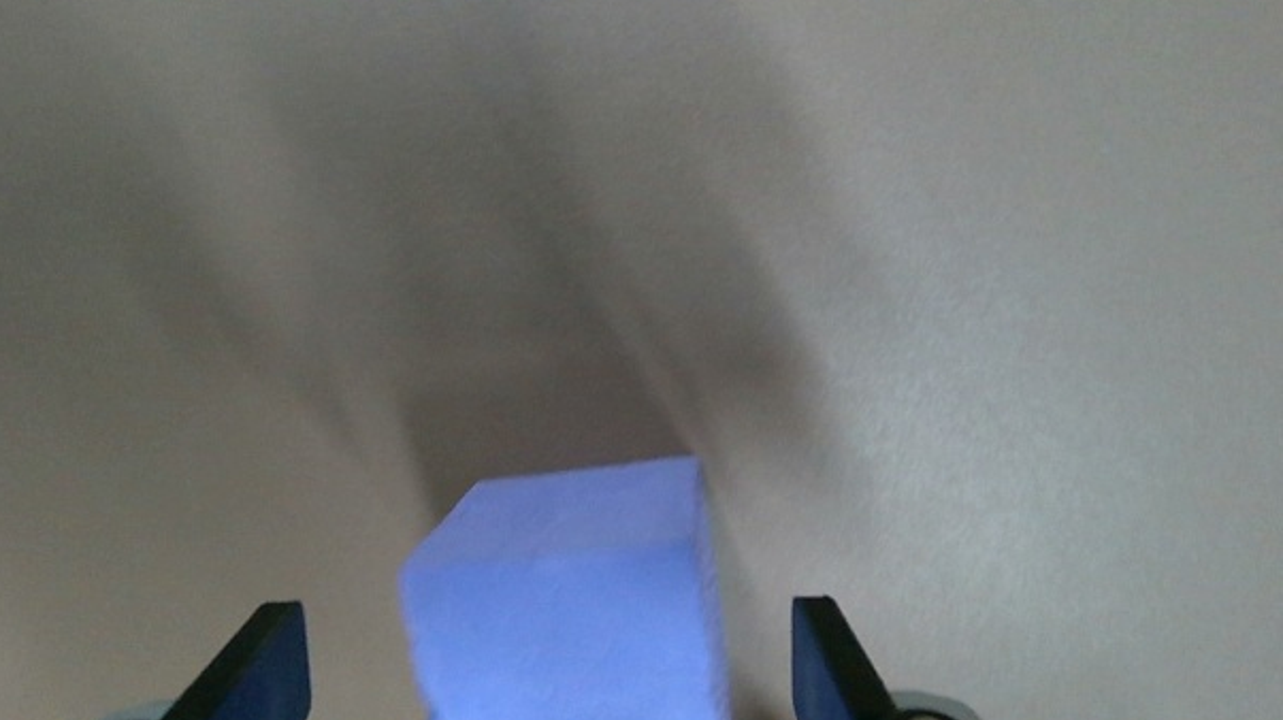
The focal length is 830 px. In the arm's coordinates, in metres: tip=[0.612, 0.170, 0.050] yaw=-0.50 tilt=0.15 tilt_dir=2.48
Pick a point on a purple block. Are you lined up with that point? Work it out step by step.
Purple block: at (570, 640)
Where the gripper would land: (551, 612)
Gap right in the image ≈ 0.006 m
Gap up in the image ≈ 0.000 m
Image right, in the arm's axes = (cos(yaw), sin(yaw)) = (cos(-0.50), sin(-0.50)) = (0.878, -0.479)
Image up, in the arm's axes = (-sin(yaw), cos(yaw)) = (0.479, 0.878)
Move = gap right * image right + gap up * image up = 0.006 * (0.878, -0.479) + 0.000 * (0.479, 0.878) = (0.005, -0.003) m
Goal = tip + move = (0.612, 0.170) + (0.005, -0.003) = (0.617, 0.167) m
Distance to move = sqrt(0.005^2 + (-0.003)^2) = 0.006 m
Lined up (within 0.02 m)? 0.006 < 0.02, so yes
